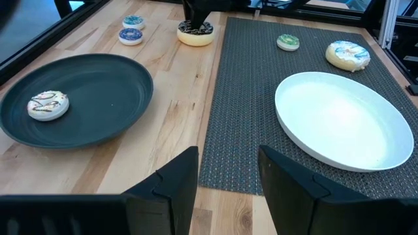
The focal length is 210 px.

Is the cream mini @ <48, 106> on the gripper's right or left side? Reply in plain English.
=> For alignment with the cream mini @ <48, 106>, the direction of travel is left.
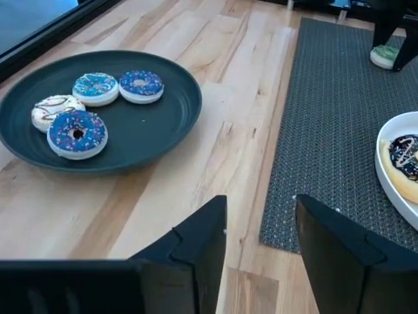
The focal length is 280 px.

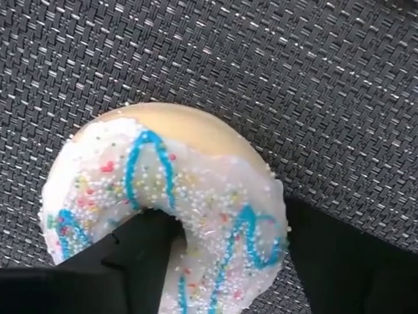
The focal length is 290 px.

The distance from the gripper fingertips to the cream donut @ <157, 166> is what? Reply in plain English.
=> From the end effector fingertips to the cream donut @ <157, 166> it is 1.5 inches.
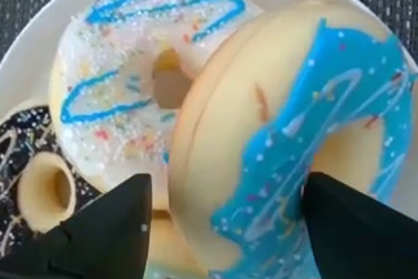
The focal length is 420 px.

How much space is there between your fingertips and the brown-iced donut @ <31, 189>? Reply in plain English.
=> The brown-iced donut @ <31, 189> is located 3.5 inches from the end effector's fingertips.
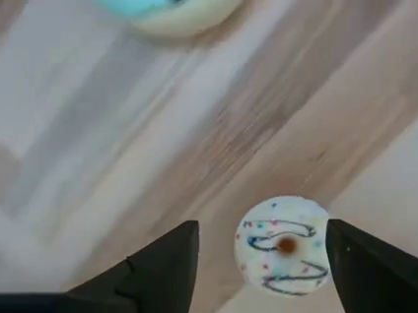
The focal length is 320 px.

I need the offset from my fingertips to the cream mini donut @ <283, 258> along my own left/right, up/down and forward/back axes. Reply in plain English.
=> To touch the cream mini donut @ <283, 258>, the robot must shift its gripper 0.4 inches to the right, 1.0 inches down and 1.1 inches forward.
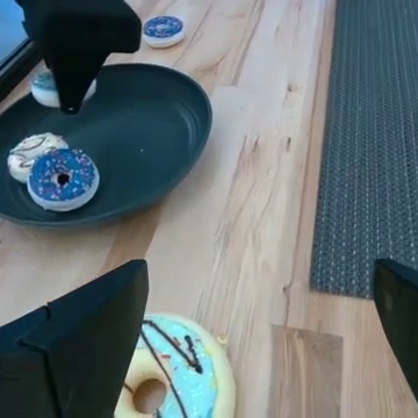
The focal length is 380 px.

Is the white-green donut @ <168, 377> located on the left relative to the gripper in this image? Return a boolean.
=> True
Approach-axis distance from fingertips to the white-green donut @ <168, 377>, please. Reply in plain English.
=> The along-axis distance from the fingertips to the white-green donut @ <168, 377> works out to 1.5 inches.
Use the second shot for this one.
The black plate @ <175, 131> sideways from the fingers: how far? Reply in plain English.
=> The horizontal offset in the image from the tool tip to the black plate @ <175, 131> is 3.0 inches to the left.
